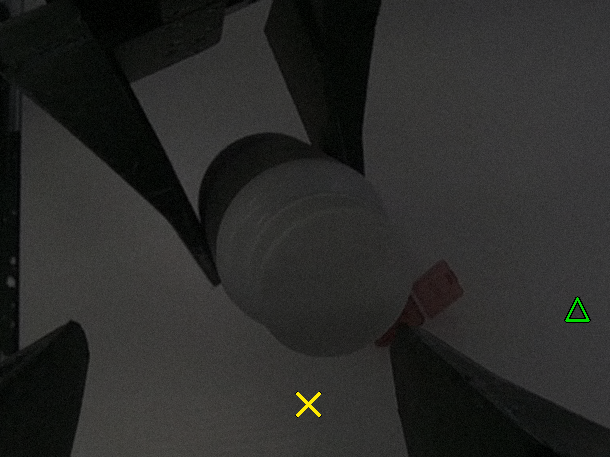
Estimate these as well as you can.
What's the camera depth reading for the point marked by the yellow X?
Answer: 438 mm.
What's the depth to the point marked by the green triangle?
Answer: 459 mm.
